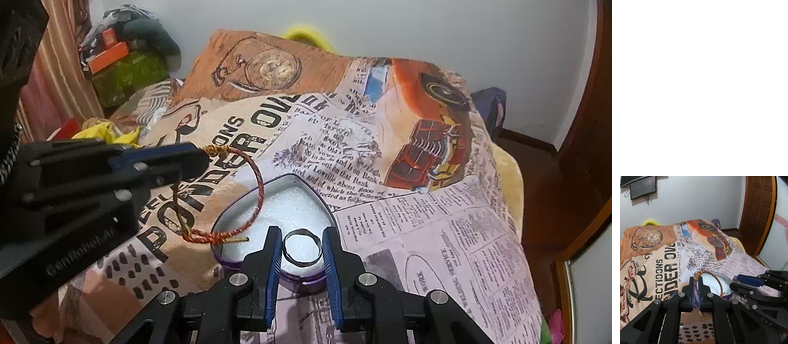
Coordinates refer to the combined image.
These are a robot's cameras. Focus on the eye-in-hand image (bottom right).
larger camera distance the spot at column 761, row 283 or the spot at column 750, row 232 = The spot at column 750, row 232.
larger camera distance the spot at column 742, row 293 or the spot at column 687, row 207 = The spot at column 687, row 207.
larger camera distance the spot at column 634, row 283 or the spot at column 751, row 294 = The spot at column 634, row 283.
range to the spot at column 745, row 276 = 14.0 centimeters.
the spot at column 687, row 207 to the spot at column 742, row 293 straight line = 136.0 centimeters.
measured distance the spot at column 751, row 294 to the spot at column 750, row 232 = 200.3 centimeters.
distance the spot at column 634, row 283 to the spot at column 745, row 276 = 28.0 centimeters.
